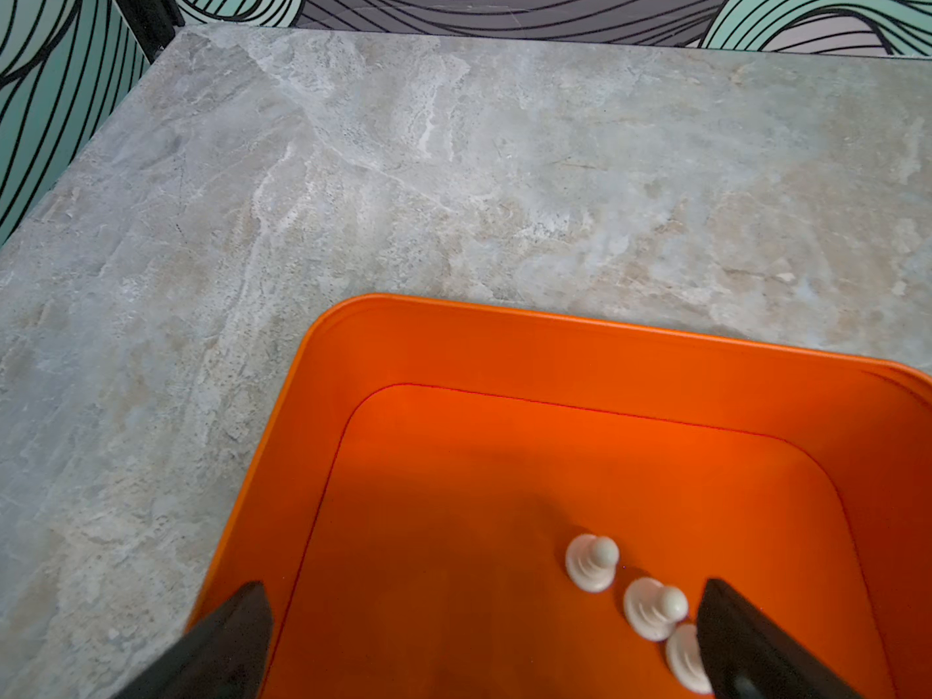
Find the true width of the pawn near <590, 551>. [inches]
0.6 inches

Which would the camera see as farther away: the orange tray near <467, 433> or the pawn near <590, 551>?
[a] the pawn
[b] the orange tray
b

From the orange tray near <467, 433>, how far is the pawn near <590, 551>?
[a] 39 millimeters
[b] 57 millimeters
b

